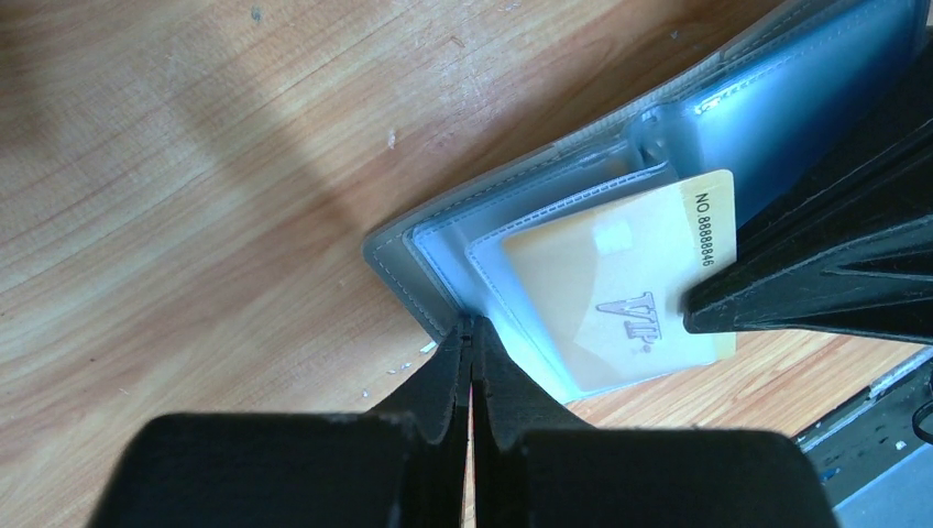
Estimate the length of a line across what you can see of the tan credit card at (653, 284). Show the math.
True span: about 5.3 cm
Edge pixels: (541, 319), (734, 260)
Span in the image = sqrt((734 - 541)^2 + (319 - 260)^2) = 202 px
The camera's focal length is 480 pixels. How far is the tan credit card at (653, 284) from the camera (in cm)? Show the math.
Distance = focal length * true span / span in the image = 480 * 5.3 / 202 = 12.6 cm
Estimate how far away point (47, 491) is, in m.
0.131
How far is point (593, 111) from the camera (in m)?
0.134
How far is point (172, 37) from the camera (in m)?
0.094
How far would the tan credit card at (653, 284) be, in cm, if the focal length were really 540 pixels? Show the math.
Distance = focal length * true span / span in the image = 540 * 5.3 / 202 = 14.2 cm
